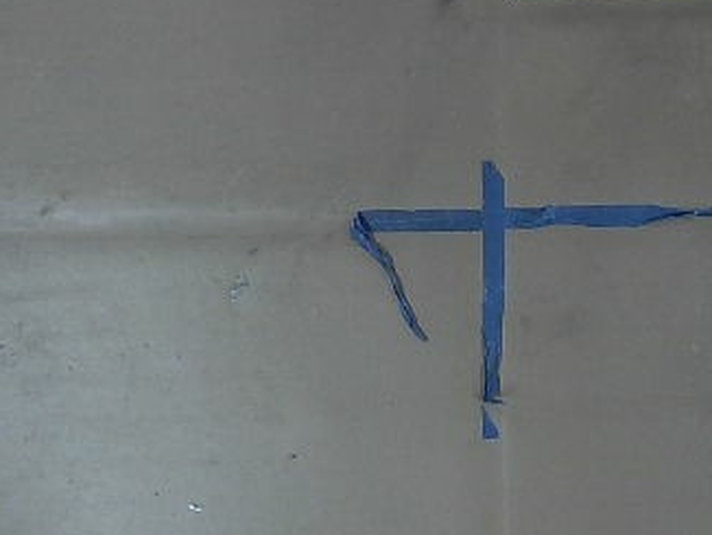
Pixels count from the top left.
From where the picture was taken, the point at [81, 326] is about 18.8 in away.
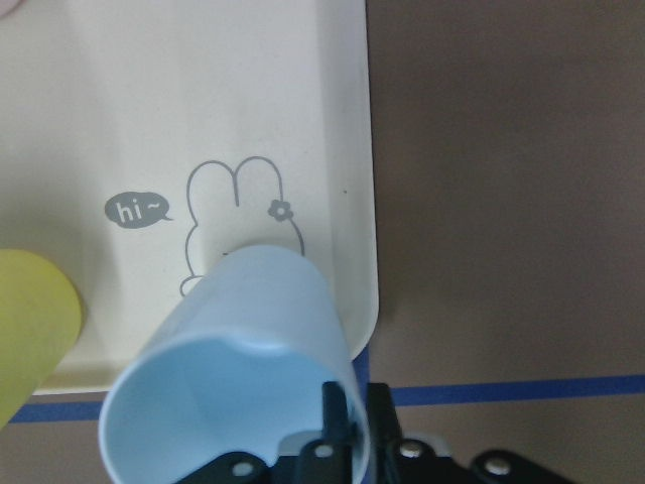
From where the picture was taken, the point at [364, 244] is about 8.7 in away.
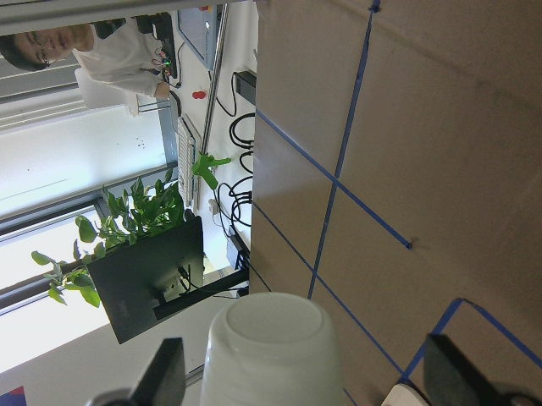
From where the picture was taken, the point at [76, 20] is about 18.4 in away.
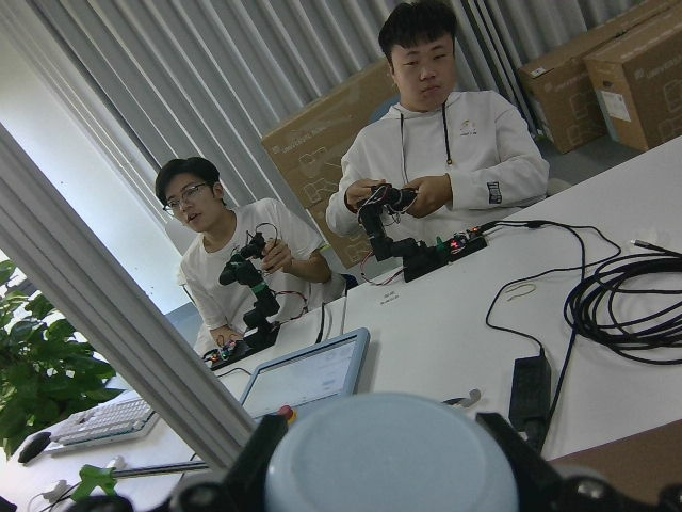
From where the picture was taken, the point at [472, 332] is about 34.0 in away.
